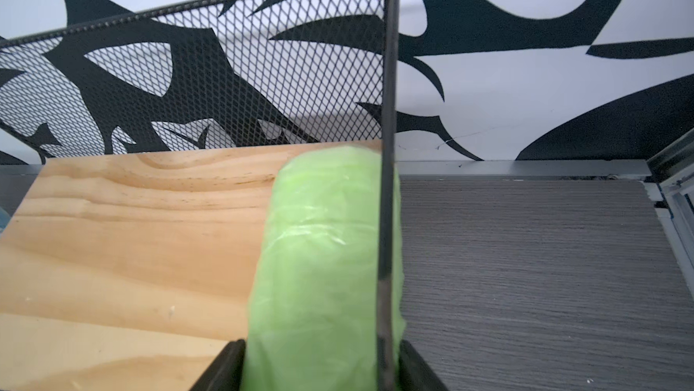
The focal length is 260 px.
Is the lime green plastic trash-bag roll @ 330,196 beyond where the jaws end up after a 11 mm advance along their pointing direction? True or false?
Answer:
True
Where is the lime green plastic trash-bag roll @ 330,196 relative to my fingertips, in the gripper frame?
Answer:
Right: 2 mm; up: 47 mm; forward: 25 mm
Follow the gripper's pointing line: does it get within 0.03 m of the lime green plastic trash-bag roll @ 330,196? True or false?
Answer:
False
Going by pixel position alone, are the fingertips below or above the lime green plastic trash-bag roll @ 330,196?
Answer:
Below
